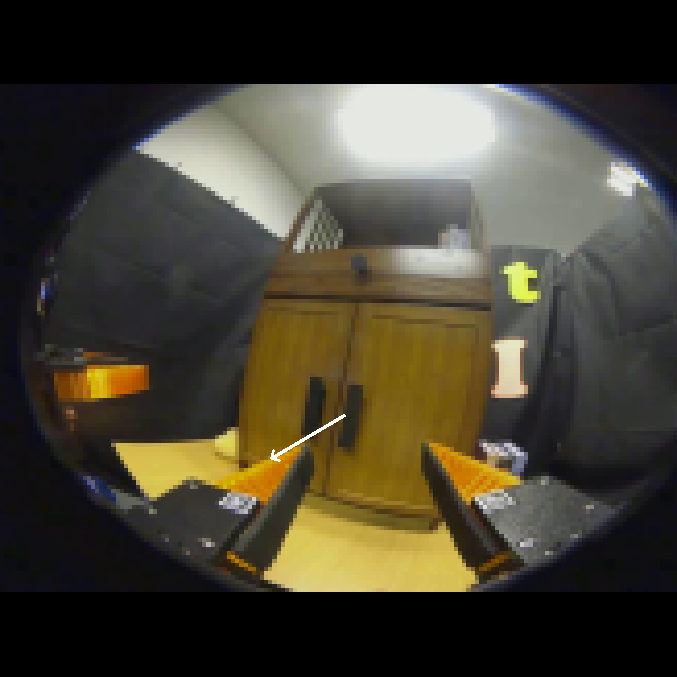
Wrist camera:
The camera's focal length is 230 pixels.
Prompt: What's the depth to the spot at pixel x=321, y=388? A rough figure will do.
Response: about 44 centimetres

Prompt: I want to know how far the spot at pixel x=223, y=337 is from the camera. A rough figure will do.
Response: about 129 centimetres

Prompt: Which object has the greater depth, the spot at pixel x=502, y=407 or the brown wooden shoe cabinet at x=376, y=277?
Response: the spot at pixel x=502, y=407

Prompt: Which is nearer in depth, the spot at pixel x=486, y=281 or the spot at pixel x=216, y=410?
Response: the spot at pixel x=486, y=281

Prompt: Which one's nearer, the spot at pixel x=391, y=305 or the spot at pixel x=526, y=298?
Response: the spot at pixel x=391, y=305

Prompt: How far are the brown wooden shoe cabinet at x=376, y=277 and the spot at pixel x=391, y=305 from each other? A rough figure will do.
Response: about 9 centimetres

